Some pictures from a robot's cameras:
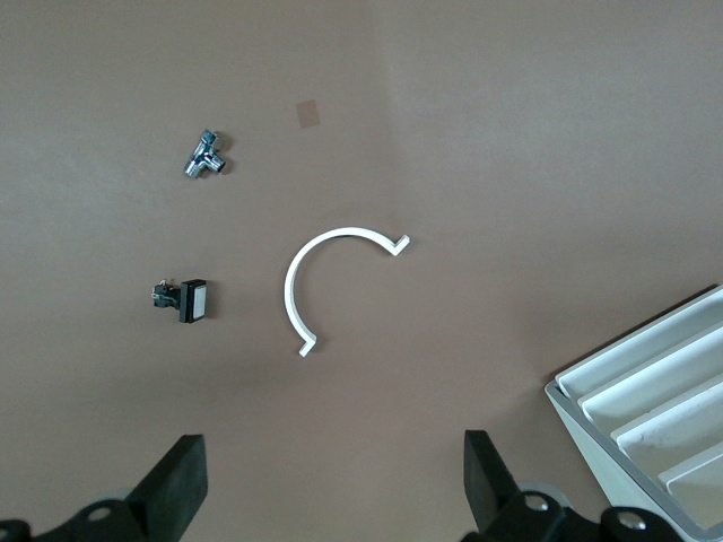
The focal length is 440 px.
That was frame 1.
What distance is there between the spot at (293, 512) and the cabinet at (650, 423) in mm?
459
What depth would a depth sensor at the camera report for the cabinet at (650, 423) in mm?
427
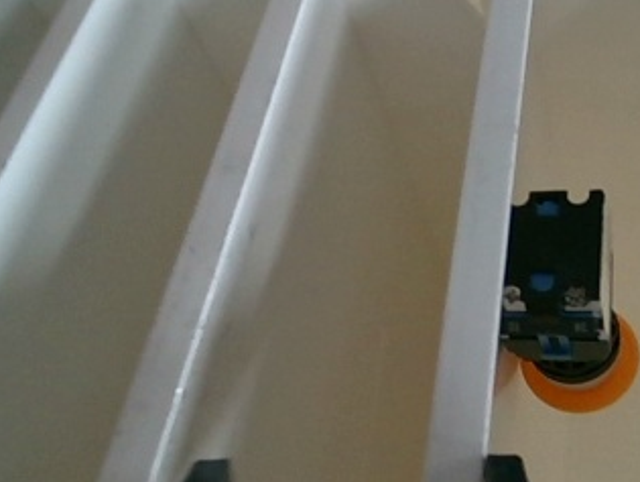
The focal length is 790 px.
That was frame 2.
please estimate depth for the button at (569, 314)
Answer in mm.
189
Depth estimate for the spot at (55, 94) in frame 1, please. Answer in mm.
517
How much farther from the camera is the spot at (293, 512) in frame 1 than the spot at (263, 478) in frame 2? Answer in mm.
409
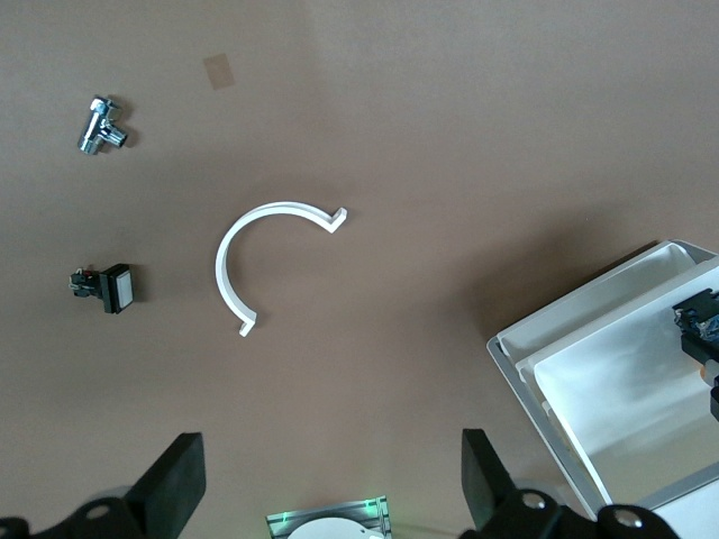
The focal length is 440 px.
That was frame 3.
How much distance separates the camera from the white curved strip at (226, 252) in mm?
504
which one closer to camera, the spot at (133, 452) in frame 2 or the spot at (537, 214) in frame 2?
spot at (133, 452) in frame 2
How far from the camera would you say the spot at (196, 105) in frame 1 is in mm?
520
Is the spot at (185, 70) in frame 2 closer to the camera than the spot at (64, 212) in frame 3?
yes
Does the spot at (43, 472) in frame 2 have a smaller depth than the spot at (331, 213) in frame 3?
yes
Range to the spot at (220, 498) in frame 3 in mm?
660
